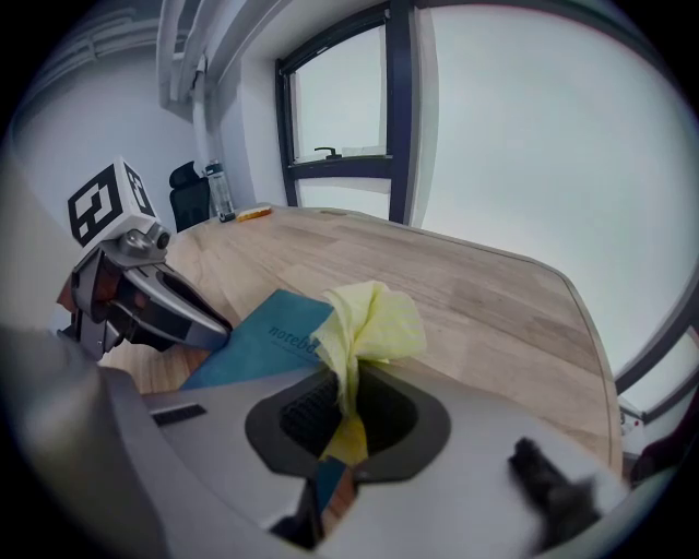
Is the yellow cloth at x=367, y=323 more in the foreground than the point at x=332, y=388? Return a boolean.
False

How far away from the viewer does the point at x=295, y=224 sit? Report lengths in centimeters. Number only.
44.5

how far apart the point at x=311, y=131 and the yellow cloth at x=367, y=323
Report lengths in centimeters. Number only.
125.9

